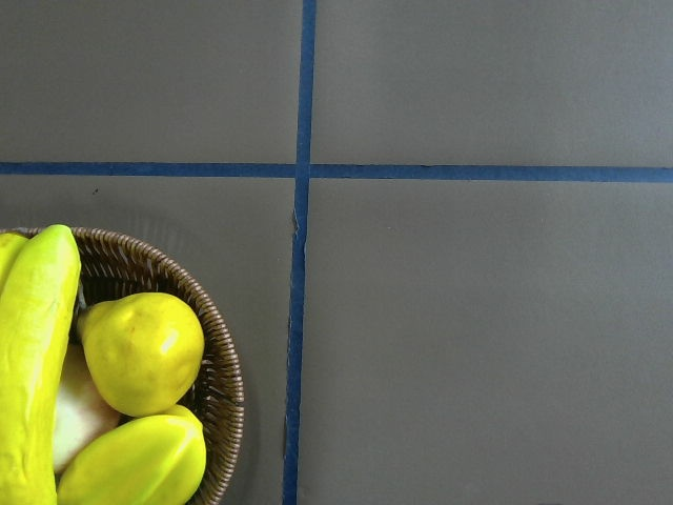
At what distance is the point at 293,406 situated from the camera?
1.141 ft

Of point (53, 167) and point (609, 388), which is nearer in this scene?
point (609, 388)

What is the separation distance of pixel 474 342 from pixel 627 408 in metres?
0.108

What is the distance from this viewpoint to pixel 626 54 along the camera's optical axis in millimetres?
331

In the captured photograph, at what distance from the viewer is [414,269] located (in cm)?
34.3

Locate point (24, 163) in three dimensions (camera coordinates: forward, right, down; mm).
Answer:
(377, -244, -68)

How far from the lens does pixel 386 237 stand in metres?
0.345

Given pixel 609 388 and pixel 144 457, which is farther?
pixel 609 388

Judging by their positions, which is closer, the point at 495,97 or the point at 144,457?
the point at 144,457

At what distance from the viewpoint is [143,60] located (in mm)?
369

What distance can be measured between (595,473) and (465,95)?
0.896 feet

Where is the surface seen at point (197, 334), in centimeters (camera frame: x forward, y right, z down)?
(30.3, -8.8, 5.2)

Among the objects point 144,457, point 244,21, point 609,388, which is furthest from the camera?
point 244,21

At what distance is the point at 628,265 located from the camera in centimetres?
32.7

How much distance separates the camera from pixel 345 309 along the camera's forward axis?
0.347m

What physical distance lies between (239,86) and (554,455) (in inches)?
13.47

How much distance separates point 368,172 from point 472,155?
74mm

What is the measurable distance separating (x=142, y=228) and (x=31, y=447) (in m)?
0.164

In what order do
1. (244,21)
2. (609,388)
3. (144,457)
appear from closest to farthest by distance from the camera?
(144,457) < (609,388) < (244,21)

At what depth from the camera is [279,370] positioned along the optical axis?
350mm

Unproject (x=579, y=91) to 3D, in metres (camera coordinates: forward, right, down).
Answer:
(0.334, 0.167, -0.110)

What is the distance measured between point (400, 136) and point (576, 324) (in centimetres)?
17.8

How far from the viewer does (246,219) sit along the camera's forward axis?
35.6cm
